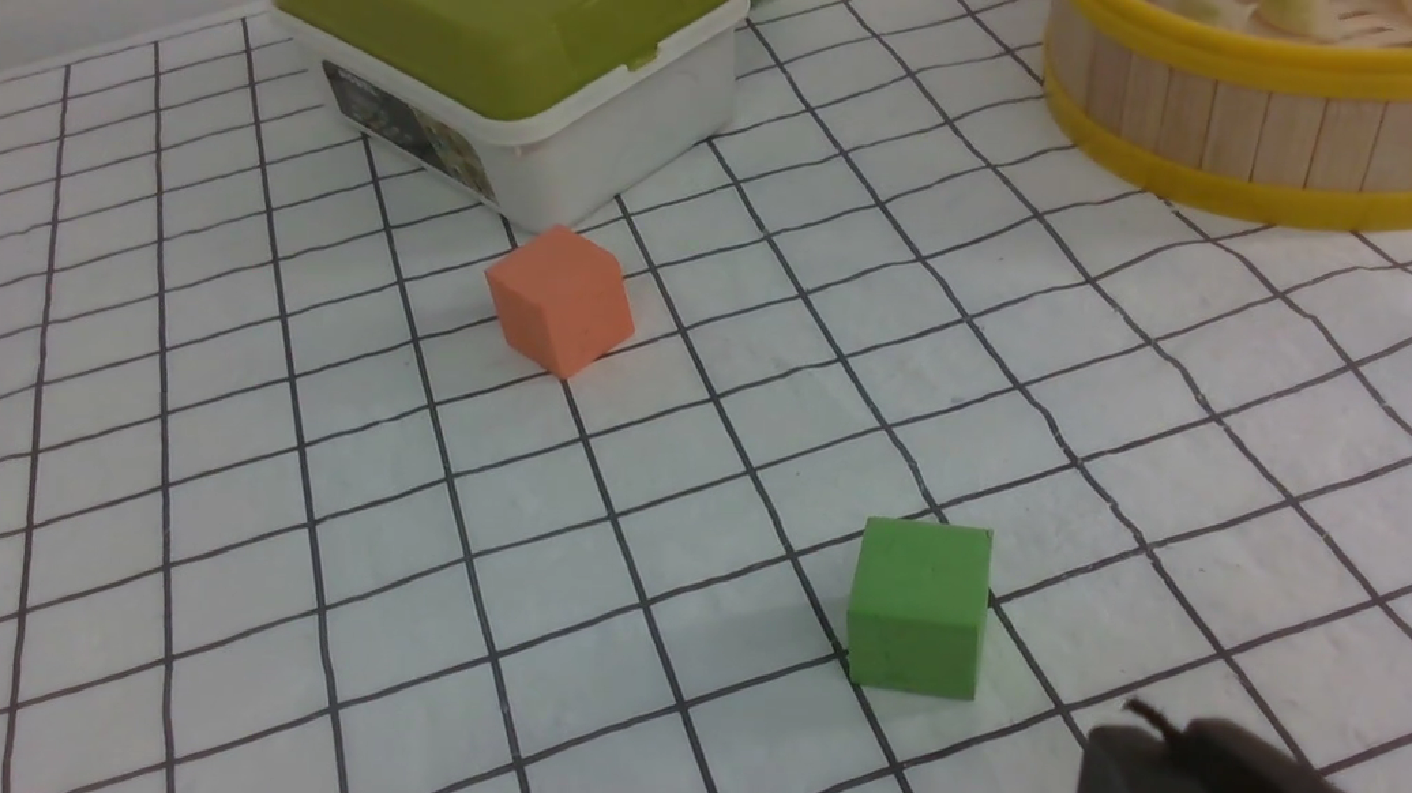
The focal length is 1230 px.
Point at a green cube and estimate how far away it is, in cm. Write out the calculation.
Location: (919, 605)
Edges: (906, 691), (930, 521)
Apparent size = √((930 - 906)² + (691 - 521)²) = 172 px
Physical size ≈ 4.8 cm
Distance = focal length · physical size / apparent size = 1230 · 4.8 / 172 = 34.3 cm
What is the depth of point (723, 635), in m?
0.367
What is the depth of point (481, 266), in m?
0.506
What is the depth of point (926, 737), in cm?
33.6
